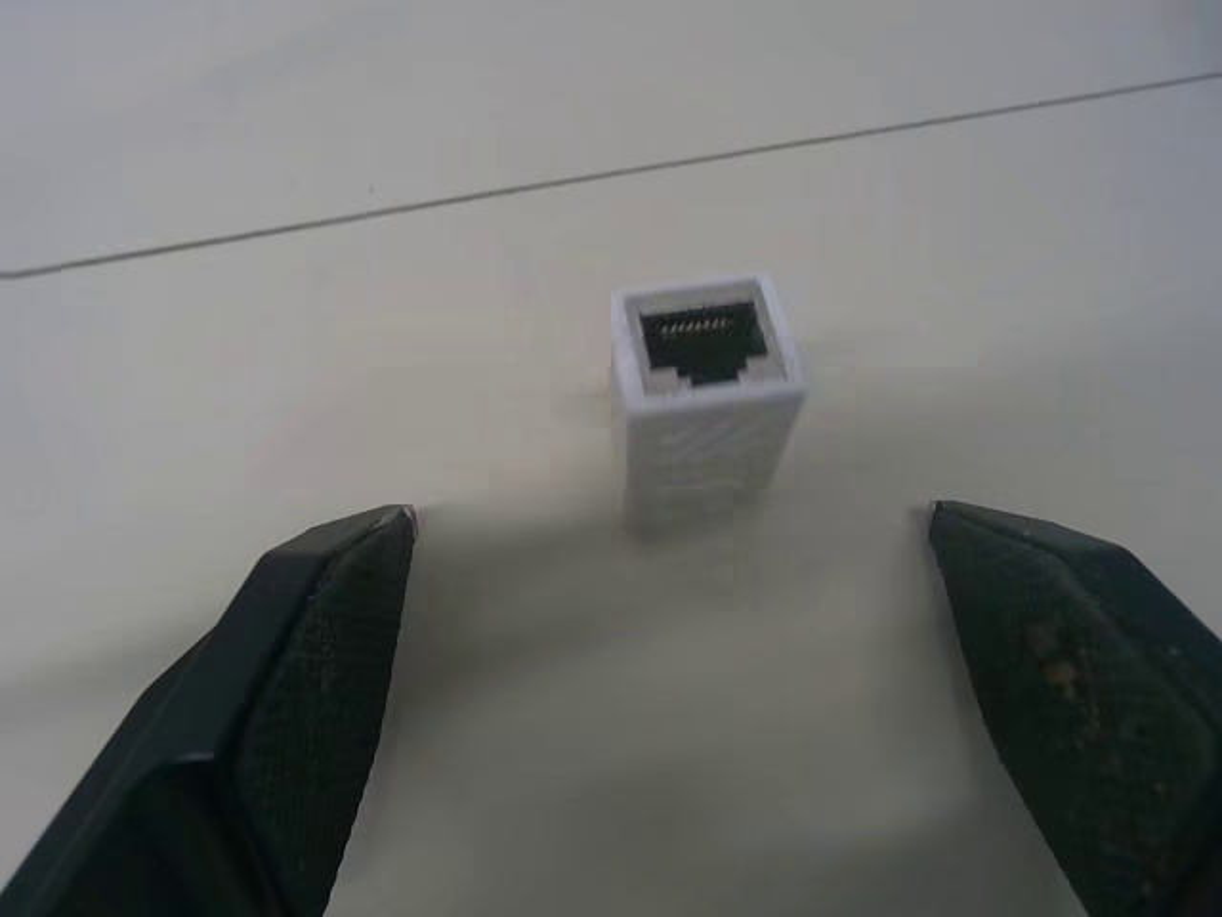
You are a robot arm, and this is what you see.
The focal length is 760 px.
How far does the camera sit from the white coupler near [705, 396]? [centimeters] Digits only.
8.3
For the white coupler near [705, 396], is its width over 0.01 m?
yes
